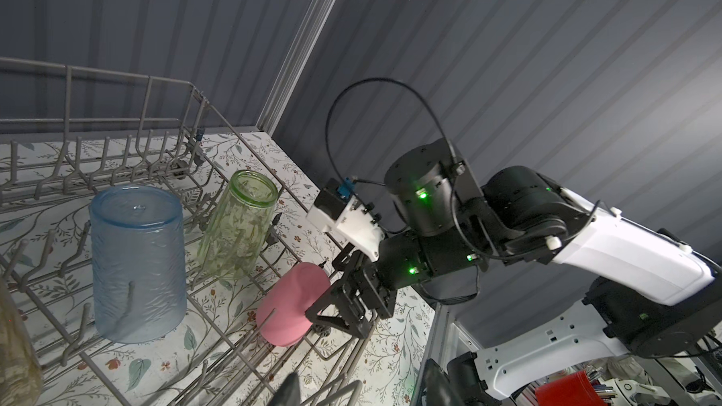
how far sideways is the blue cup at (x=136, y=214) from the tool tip Left by 7.8 inches
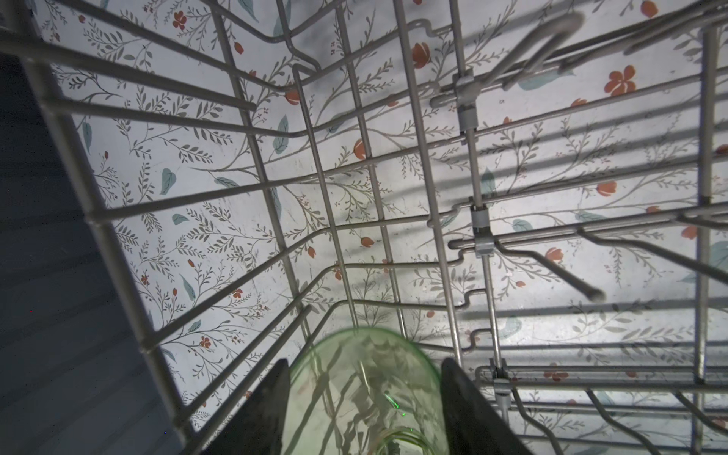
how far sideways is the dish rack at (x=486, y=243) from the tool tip Right by 3.0 inches
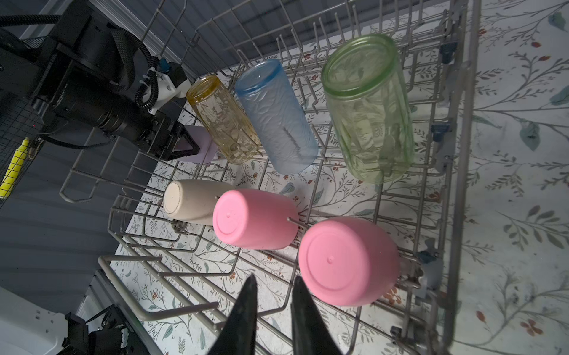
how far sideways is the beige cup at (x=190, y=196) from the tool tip Left by 5.0 inches
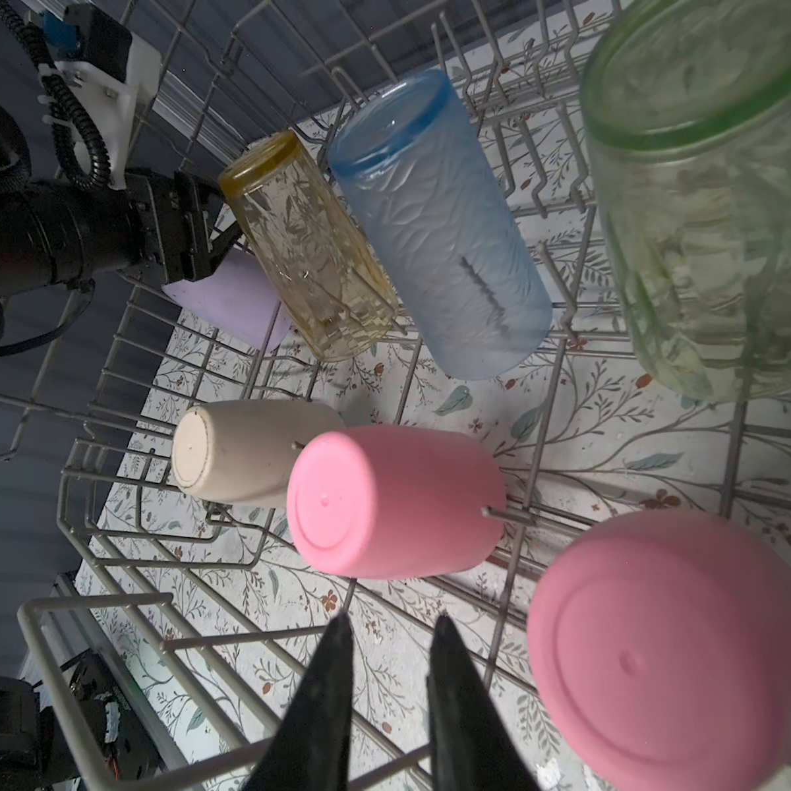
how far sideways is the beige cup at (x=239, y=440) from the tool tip Left by 3.9 inches
